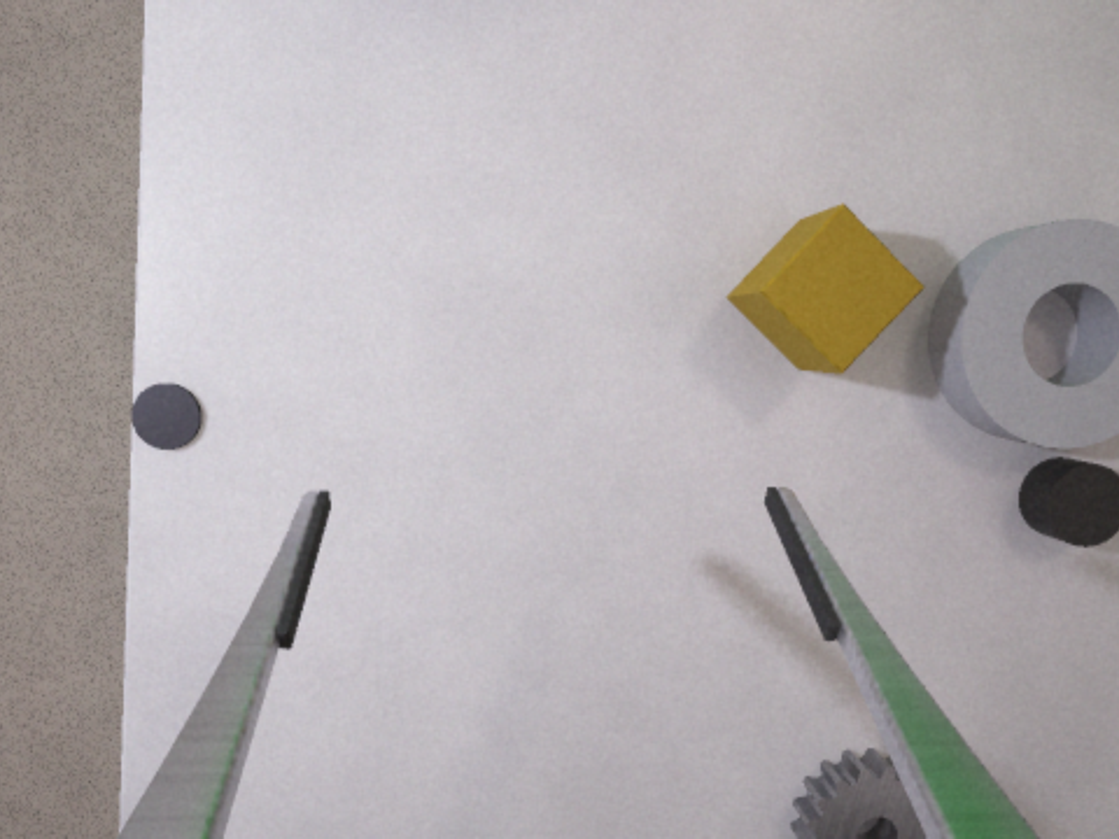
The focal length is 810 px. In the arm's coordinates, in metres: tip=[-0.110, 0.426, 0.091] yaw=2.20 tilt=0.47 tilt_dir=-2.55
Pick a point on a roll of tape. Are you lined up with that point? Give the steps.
Roll of tape: pixel (1108, 334)
Where the gripper would land: (527, 440)
Offset right in the picture ≈ 0.184 m
Offset up in the picture ≈ 0.035 m
Picture right, in the arm's axes = (cos(yaw), sin(yaw)) = (cos(2.20), sin(2.20)) = (-0.589, 0.808)
Picture up, in the arm's axes = (-sin(yaw), cos(yaw)) = (-0.808, -0.589)
Move = offset right × picture right + offset up × picture up = 0.184 × (-0.589, 0.808) + 0.035 × (-0.808, -0.589) = (-0.137, 0.128) m
Target = tip + move = (-0.110, 0.426) + (-0.137, 0.128) = (-0.247, 0.554) m
Length of the move = √((-0.137)² + 0.128²) = 0.187 m
Lined up (within 0.02 m)? 0.187 ≥ 0.02, so no
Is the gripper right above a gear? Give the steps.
Gear: pixel (856, 800)
Where the gripper would land: (527, 440)
Offset right in the picture ≈ 0.109 m
Offset up in the picture ≈ -0.119 m
Picture right, in the arm's axes = (cos(yaw), sin(yaw)) = (cos(2.20), sin(2.20)) = (-0.589, 0.808)
Picture up, in the arm's axes = (-sin(yaw), cos(yaw)) = (-0.808, -0.589)
Move = offset right × picture right + offset up × picture up = 0.109 × (-0.589, 0.808) + (-0.119) × (-0.808, -0.589) = (0.032, 0.158) m
Target = tip + move = (-0.110, 0.426) + (0.032, 0.158) = (-0.078, 0.584) m
Length of the move = √(0.032² + 0.158²) = 0.161 m
Lined up (within 0.02 m)? 0.161 ≥ 0.02, so no
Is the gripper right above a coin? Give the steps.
Coin: pixel (166, 416)
Where the gripper would land: (527, 440)
Offset right in the picture ≈ -0.114 m
Offset up in the picture ≈ 0.009 m
Picture right, in the arm's axes = (cos(yaw), sin(yaw)) = (cos(2.20), sin(2.20)) = (-0.589, 0.808)
Picture up, in the arm's axes = (-sin(yaw), cos(yaw)) = (-0.808, -0.589)
Move = offset right × picture right + offset up × picture up = -0.114 × (-0.589, 0.808) + 0.009 × (-0.808, -0.589) = (0.060, -0.097) m
Target = tip + move = (-0.110, 0.426) + (0.060, -0.097) = (-0.050, 0.329) m
Length of the move = √(0.060² + (-0.097)²) = 0.114 m
Lined up (within 0.02 m)? 0.114 ≥ 0.02, so no
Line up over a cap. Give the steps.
Cap: pixel (1073, 502)
Where the gripper would land: (527, 440)
Offset right in the picture ≈ 0.175 m
Offset up in the picture ≈ -0.019 m
Picture right, in the arm's axes = (cos(yaw), sin(yaw)) = (cos(2.20), sin(2.20)) = (-0.589, 0.808)
Picture up, in the arm's axes = (-sin(yaw), cos(yaw)) = (-0.808, -0.589)
Move = offset right × picture right + offset up × picture up = 0.175 × (-0.589, 0.808) + (-0.019) × (-0.808, -0.589) = (-0.088, 0.153) m
Target = tip + move = (-0.110, 0.426) + (-0.088, 0.153) = (-0.198, 0.579) m
Length of the move = √((-0.088)² + 0.153²) = 0.177 m
Already lined up (within 0.02 m)? 0.177 ≥ 0.02, so no
